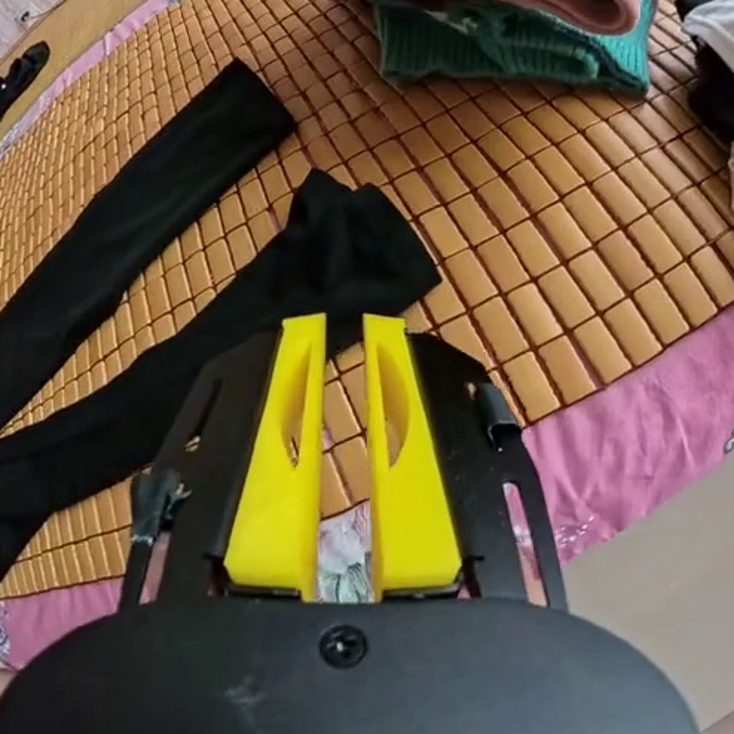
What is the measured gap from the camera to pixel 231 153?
1.060 ft

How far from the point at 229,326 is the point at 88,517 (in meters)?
0.221

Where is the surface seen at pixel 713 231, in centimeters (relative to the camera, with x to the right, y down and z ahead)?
(22.1, -7.7, 19.8)

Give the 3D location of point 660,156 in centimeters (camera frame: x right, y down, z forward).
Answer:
(20.2, -13.4, 21.6)

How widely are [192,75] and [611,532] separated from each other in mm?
597

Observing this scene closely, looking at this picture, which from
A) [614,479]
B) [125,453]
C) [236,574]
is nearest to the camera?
[236,574]

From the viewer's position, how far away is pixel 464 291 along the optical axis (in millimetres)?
245

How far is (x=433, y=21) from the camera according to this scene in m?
0.258

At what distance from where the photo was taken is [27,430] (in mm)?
343

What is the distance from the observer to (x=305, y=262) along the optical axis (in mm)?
277

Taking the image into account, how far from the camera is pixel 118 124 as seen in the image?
0.414m

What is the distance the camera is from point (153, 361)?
300 mm

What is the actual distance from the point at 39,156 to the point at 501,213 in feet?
2.304

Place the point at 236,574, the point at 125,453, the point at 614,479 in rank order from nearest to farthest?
the point at 236,574, the point at 614,479, the point at 125,453

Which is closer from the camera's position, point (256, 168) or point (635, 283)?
point (635, 283)

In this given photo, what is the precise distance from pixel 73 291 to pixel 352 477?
0.354m

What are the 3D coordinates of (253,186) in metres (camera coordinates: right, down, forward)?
(-0.094, -0.148, 0.312)

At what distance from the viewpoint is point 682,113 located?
21.4 cm

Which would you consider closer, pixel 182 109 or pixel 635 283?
pixel 635 283

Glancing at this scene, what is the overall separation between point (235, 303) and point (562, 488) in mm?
246

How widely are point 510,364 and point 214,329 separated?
8.05 inches

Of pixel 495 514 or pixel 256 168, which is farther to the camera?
pixel 256 168

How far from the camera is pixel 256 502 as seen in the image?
0.231 feet
